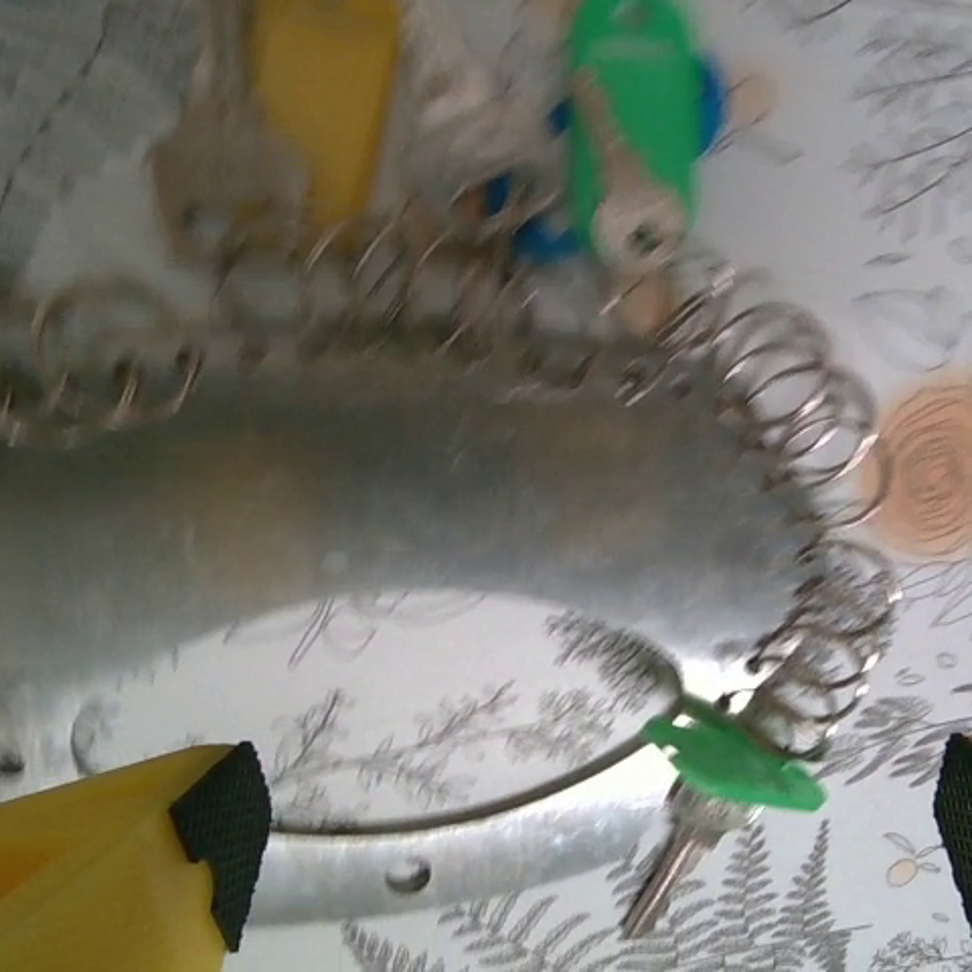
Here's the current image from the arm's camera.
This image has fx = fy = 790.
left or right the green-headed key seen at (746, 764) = Right
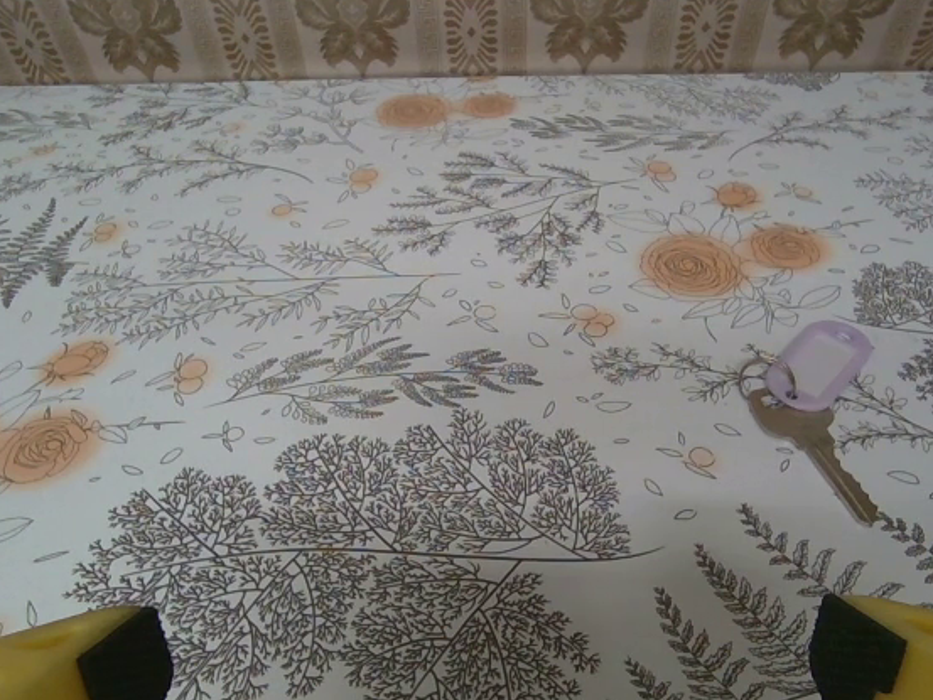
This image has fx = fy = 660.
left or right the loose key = Right
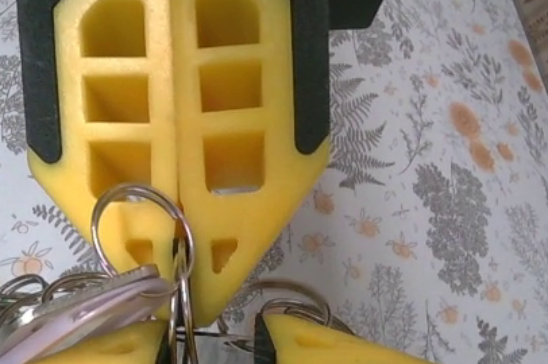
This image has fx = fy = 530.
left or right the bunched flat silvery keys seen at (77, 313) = Left
